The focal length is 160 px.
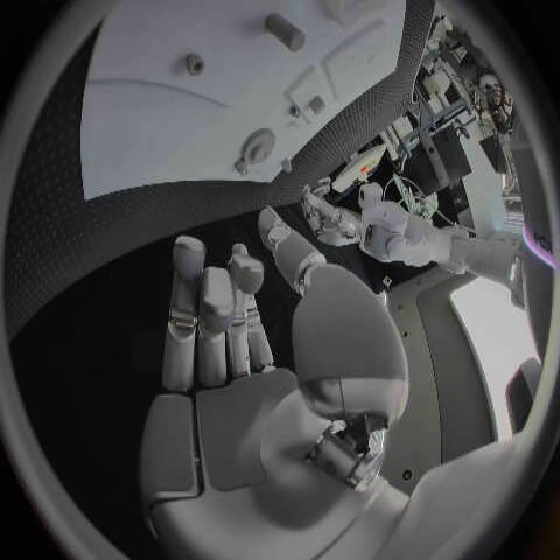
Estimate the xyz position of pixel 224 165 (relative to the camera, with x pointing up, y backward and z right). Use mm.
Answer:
(139, -210, -76)

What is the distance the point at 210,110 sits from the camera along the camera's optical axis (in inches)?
4.68

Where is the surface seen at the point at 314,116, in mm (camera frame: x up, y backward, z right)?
(225, -212, 68)

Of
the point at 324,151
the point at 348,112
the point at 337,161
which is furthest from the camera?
the point at 337,161

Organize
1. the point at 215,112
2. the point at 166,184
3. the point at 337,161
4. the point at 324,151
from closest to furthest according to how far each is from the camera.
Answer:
the point at 215,112 → the point at 166,184 → the point at 324,151 → the point at 337,161

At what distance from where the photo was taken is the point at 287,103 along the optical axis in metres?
0.167

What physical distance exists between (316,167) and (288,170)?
0.216m

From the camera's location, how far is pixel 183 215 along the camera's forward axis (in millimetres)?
246

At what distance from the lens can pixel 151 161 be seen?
118 mm

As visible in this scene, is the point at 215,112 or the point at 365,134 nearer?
the point at 215,112

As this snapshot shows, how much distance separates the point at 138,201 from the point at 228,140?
13.3cm

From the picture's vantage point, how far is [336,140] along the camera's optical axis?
0.357 meters

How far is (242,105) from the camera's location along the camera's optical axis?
13.6cm

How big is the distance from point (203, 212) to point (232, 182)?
7.7cm

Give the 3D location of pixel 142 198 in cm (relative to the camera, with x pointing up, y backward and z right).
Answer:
(8.1, -14.8, -16.7)

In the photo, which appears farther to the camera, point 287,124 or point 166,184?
point 287,124

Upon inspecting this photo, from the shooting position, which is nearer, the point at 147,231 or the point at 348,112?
the point at 147,231

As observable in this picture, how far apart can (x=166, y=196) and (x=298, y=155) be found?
11.64 inches

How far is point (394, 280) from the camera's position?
8.389 ft

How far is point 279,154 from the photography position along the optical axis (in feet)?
0.922

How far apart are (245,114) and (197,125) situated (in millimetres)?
61

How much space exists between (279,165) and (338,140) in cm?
21.1

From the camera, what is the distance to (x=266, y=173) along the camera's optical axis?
0.318m
